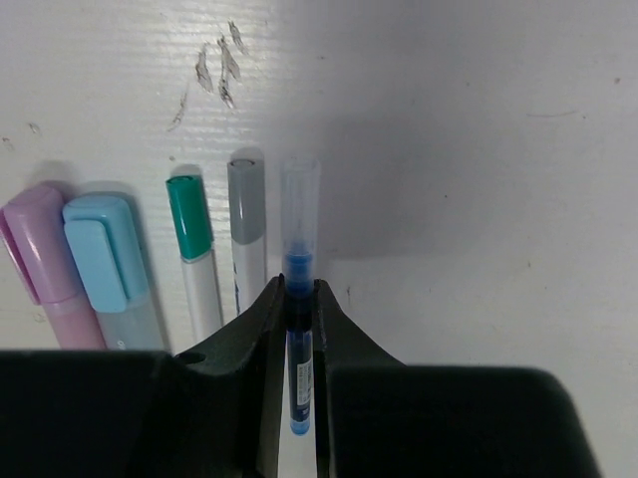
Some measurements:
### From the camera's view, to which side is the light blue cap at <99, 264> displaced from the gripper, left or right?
left

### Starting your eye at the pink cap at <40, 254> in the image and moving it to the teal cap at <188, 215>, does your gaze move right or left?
right

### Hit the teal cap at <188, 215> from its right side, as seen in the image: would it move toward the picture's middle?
no

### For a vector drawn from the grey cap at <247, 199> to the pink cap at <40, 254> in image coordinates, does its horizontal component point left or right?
left

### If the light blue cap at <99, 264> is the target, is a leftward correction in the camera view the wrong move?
no

